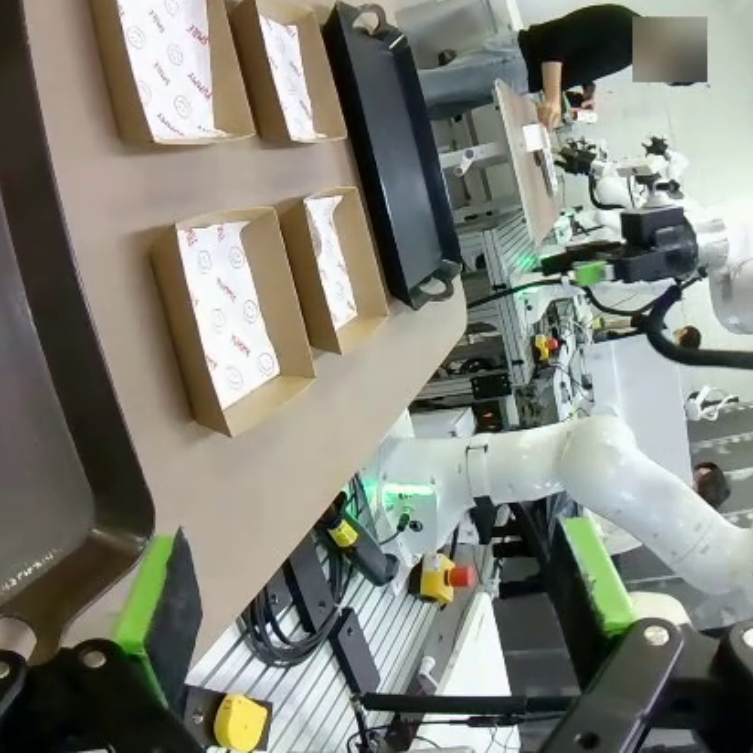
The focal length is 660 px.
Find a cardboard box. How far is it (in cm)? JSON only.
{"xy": [264, 249], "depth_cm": 52.3}
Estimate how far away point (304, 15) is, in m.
0.67
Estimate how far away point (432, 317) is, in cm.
92.0
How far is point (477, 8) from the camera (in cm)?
392.3
